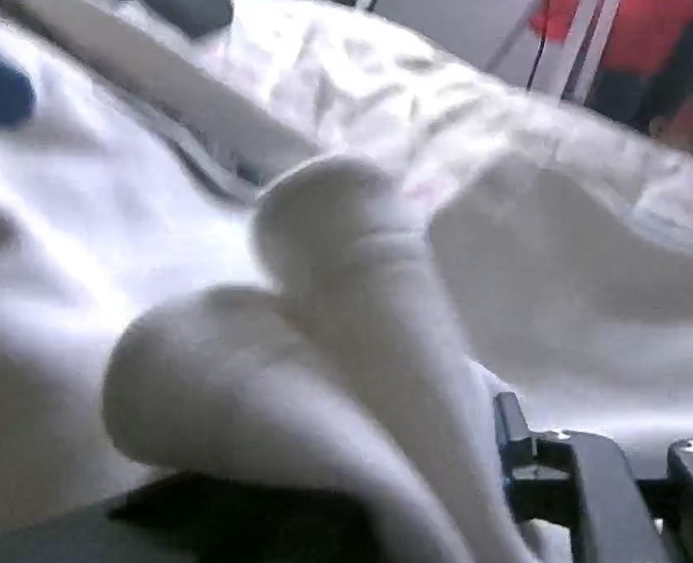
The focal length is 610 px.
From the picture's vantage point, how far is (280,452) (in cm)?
7.0

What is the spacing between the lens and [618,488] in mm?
72

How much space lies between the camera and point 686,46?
123.9cm

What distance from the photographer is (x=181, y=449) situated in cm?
7.4

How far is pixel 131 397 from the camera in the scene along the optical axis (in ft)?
0.25

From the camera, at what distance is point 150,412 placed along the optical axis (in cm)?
7.5

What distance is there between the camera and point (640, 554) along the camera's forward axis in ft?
0.19

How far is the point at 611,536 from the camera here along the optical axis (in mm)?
62
